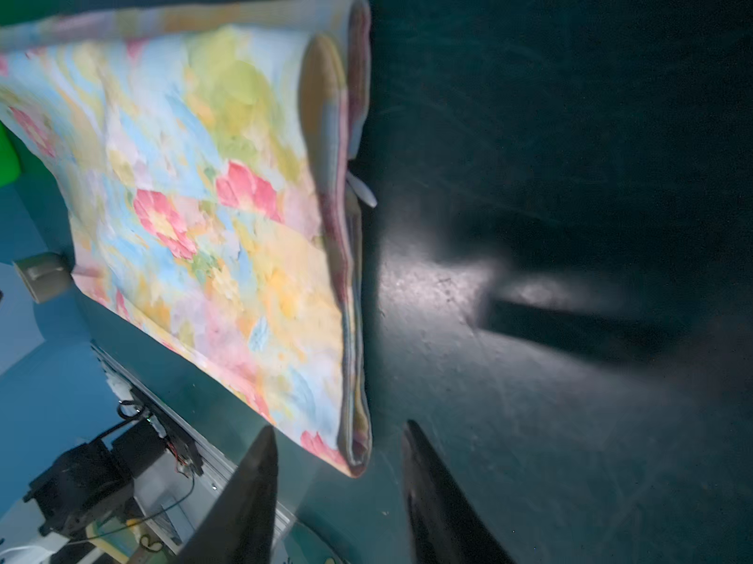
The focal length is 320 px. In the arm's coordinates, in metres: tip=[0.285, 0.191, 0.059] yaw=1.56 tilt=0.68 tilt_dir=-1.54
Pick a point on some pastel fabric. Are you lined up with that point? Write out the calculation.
Pastel fabric: at (187, 134)
Where the gripper would land, going straight down: (403, 347)
Offset right in the image ≈ -0.085 m
Offset up in the image ≈ 0.072 m
Image right, in the arm's axes = (cos(yaw), sin(yaw)) = (cos(1.56), sin(1.56)) = (0.011, 1.000)
Image up, in the arm's axes = (-sin(yaw), cos(yaw)) = (-1.000, 0.011)
Move = offset right × image right + offset up × image up = -0.085 × (0.011, 1.000) + 0.072 × (-1.000, 0.011) = (-0.073, -0.084) m
New position = tip + move = (0.285, 0.191) + (-0.073, -0.084) = (0.212, 0.107) m
Length of the move = √((-0.073)² + (-0.084)²) = 0.111 m
Lined up (within 0.02 m)? 0.111 ≥ 0.02, so no
